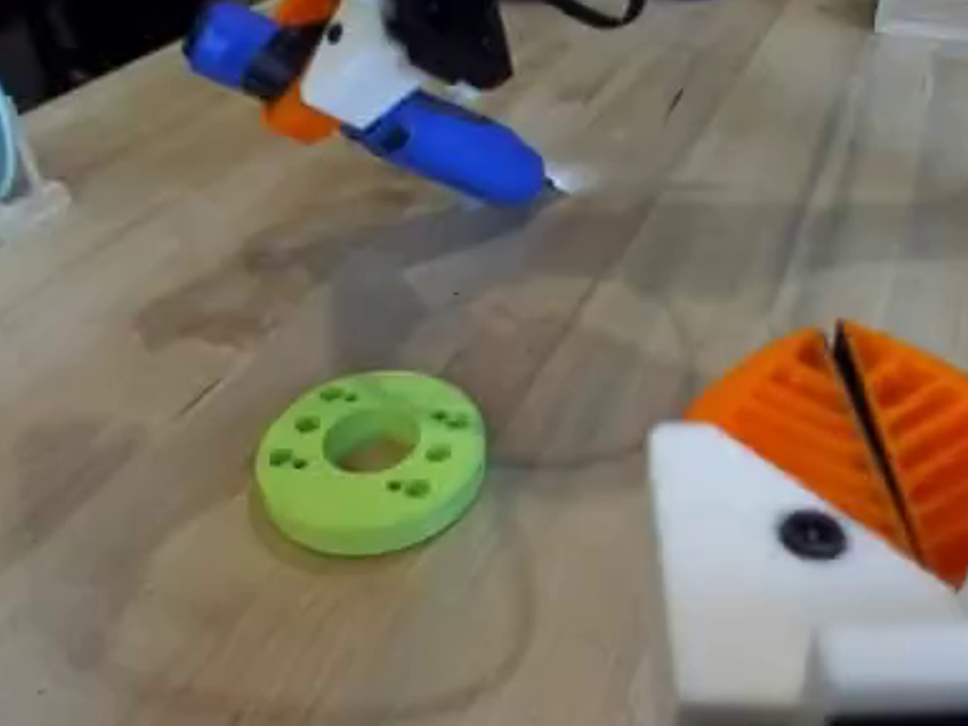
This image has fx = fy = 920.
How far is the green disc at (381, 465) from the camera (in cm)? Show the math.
Physical span ≈ 8.8 cm
Edges: (255, 465), (485, 465)
Span in the image = 485 − 255 = 230 px
Depth = focal length × physical span ÷ span in the image = 920 × 8.8 ÷ 230 = 35.2 cm
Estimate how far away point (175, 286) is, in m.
0.482
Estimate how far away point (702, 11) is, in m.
0.850
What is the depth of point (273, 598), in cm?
32.9
